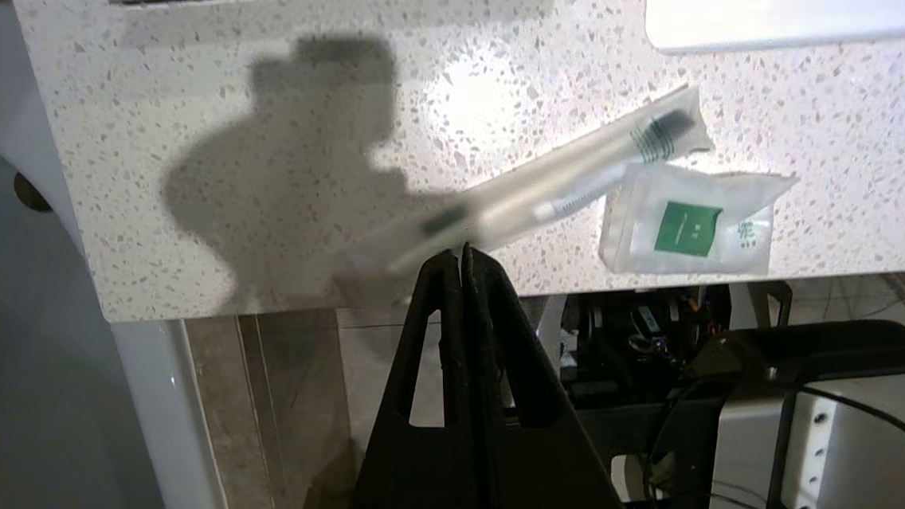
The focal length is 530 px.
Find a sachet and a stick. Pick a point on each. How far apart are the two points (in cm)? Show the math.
Sachet: pixel (691, 227), depth ≈ 27.3 cm
Stick: pixel (567, 178), depth ≈ 28.3 cm
Gap in the image plane ≈ 6.8 cm
Depth gap = 28.3 − 27.3 = 1.0 cm
Straight-line distance = √(gap in the image plane² + depth gap²) = √(6.8² + 1.0²) = 6.9 cm
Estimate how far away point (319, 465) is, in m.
0.898
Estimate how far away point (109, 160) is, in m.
0.279
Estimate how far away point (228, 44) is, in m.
0.260
